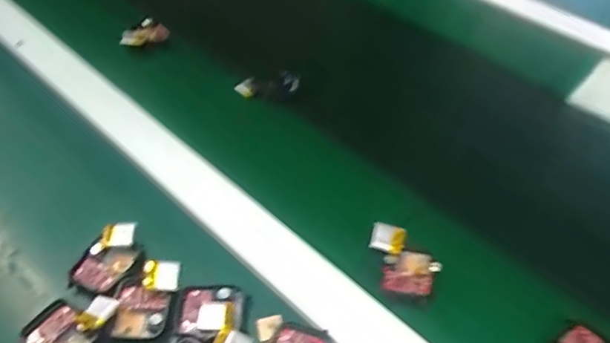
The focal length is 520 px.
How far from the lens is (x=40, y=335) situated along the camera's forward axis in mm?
329

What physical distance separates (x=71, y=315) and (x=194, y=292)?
0.257 ft

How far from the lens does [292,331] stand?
0.325 metres

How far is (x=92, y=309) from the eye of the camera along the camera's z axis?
1.064ft

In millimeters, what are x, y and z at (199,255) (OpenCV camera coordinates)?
(-132, 105, 657)

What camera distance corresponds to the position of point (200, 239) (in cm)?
65.8

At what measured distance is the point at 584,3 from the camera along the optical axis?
0.848 meters

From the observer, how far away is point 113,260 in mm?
362

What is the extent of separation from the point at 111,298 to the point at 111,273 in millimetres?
27

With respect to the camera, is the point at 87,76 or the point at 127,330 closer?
the point at 127,330

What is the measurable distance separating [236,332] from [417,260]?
0.136m

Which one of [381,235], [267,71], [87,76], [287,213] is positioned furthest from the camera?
[287,213]

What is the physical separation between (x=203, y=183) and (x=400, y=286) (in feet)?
1.002

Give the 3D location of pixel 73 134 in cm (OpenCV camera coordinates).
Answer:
(-18.1, -2.9, 40.9)

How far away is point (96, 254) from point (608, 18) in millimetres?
905

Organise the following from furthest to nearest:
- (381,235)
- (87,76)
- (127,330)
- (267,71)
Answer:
(267,71) > (87,76) > (381,235) > (127,330)

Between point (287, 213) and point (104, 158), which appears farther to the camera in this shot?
point (287, 213)

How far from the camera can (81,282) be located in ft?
1.155

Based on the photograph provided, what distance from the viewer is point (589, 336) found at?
1.093 ft

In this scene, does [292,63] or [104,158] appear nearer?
[104,158]

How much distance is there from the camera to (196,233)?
651 mm

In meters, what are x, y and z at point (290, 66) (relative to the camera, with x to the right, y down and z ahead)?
(-0.019, -0.140, 0.700)

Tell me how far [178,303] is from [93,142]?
16.9 cm
